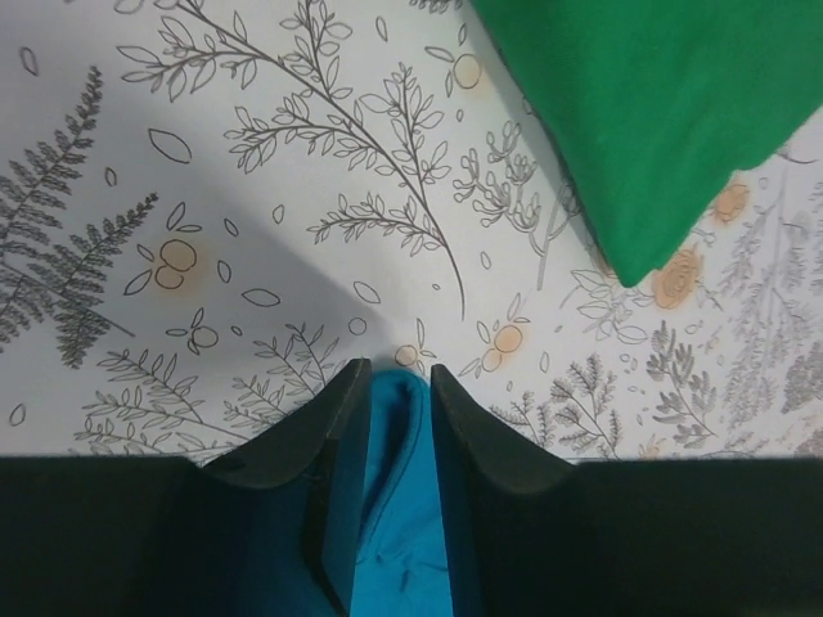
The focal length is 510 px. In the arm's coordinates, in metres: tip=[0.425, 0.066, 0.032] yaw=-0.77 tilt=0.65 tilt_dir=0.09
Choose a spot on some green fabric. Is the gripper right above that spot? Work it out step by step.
Green fabric: pixel (661, 97)
Spot straight below the gripper: (372, 348)
Error right in the image ~ 0.079 m
Error up in the image ~ 0.075 m
Image right, in the arm's axes = (cos(yaw), sin(yaw)) = (cos(-0.77), sin(-0.77)) = (0.718, -0.696)
Image up, in the arm's axes = (-sin(yaw), cos(yaw)) = (0.696, 0.718)
Move = error right * image right + error up * image up = 0.079 * (0.718, -0.696) + 0.075 * (0.696, 0.718) = (0.109, -0.001) m
Goal = tip + move = (0.425, 0.066) + (0.109, -0.001) = (0.534, 0.065) m
Distance to move = sqrt(0.109**2 + (-0.001)**2) = 0.109 m
Lined up (within 0.02 m)? 0.109 >= 0.02, so no
